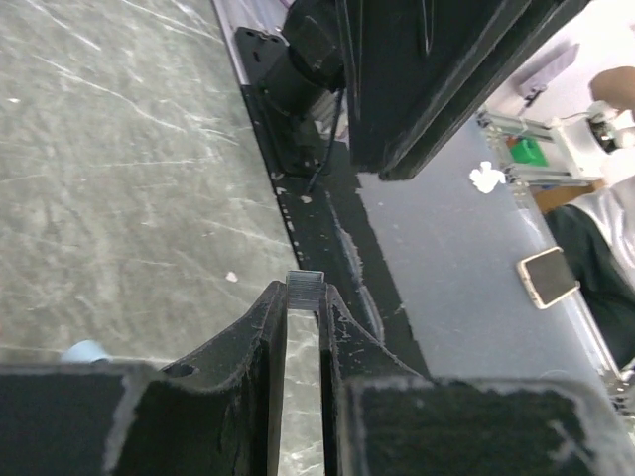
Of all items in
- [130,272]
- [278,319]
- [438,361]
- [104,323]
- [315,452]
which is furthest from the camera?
[438,361]

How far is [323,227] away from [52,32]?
305 millimetres

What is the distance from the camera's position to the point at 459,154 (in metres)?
0.707

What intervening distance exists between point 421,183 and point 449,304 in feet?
0.580

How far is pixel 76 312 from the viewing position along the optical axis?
0.297 metres

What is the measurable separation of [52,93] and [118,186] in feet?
0.310

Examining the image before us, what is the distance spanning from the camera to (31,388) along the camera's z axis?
0.034 meters

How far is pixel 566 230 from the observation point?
0.949 meters

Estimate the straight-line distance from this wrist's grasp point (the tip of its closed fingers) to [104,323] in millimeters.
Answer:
218

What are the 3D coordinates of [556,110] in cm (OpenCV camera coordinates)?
(113.5, -60.6, 201.1)

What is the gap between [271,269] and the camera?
405 mm

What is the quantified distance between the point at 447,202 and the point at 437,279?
0.141 meters

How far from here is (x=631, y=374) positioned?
74.5 cm

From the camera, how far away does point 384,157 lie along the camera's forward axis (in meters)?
0.124

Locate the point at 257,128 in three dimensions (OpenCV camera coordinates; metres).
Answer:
(-0.065, -0.119, 0.465)

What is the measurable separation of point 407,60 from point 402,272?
0.404 metres

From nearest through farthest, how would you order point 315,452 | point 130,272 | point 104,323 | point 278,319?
1. point 278,319
2. point 104,323
3. point 130,272
4. point 315,452

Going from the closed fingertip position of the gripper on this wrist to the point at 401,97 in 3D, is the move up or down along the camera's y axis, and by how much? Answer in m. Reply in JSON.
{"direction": "up", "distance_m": 0.058}

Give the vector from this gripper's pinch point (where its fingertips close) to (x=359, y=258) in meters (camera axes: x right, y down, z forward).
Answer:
(0.051, 0.004, 0.320)

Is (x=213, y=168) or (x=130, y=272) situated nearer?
(x=130, y=272)

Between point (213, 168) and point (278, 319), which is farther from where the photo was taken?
point (213, 168)

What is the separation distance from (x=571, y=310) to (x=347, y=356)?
0.761 meters

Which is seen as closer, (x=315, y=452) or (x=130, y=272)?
(x=130, y=272)

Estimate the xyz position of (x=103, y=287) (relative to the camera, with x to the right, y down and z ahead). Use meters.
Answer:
(-0.157, 0.036, 0.314)

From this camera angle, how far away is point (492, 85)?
5.04 inches

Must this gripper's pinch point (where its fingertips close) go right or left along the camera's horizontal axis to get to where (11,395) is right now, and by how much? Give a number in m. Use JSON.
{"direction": "left", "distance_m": 0.020}

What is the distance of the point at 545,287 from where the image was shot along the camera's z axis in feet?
2.213
